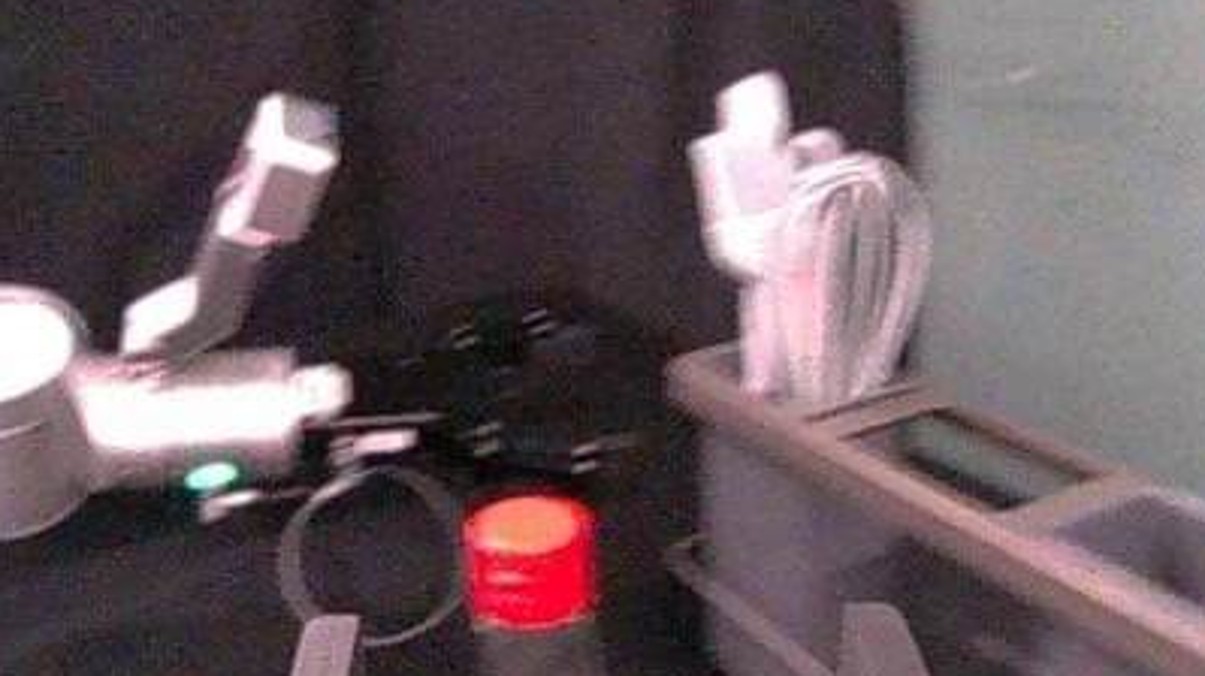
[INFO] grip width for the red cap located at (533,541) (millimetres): 32
